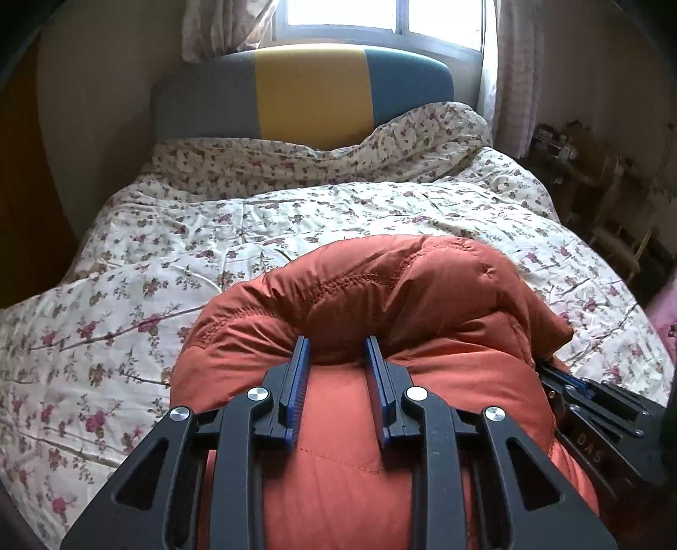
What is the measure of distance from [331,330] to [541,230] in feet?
1.46

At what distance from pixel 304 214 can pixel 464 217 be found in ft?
1.03

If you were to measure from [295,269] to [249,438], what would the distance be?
0.315 ft

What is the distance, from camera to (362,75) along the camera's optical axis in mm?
678

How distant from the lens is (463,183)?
0.62 meters

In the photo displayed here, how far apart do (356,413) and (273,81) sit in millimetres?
899

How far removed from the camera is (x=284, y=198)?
0.49 m

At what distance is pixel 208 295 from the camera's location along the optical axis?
0.812 feet

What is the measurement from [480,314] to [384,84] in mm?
928

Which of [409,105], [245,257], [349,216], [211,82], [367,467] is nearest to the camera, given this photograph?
[367,467]

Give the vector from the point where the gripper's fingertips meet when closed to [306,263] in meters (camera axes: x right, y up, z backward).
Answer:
(-0.017, 0.045, -0.011)

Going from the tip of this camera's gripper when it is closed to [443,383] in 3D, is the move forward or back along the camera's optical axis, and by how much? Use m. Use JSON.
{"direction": "back", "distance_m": 0.034}

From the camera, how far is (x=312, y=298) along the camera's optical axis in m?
0.13

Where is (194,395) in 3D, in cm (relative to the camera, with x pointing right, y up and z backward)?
(-6.2, -4.9, -9.4)

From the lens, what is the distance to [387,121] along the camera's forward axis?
0.78m

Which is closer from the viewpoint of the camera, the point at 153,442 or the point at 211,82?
the point at 153,442

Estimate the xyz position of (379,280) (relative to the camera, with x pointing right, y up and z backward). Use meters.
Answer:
(0.020, 0.001, -0.128)

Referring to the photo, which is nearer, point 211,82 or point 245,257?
point 245,257

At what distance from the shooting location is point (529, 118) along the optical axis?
82.9 cm

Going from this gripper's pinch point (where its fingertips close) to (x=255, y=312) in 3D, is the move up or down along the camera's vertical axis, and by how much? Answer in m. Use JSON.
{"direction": "up", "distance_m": 0.020}

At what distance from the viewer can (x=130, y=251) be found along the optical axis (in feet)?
1.29

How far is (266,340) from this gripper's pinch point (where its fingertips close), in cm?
3.7

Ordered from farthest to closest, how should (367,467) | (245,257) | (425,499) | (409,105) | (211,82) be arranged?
(409,105) → (211,82) → (245,257) → (367,467) → (425,499)

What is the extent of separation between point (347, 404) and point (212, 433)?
0.176 feet

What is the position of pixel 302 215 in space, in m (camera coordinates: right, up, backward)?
(-0.063, 0.118, -0.444)

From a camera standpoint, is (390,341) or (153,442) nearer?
(153,442)

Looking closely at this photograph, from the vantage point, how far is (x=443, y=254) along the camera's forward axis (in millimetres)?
126
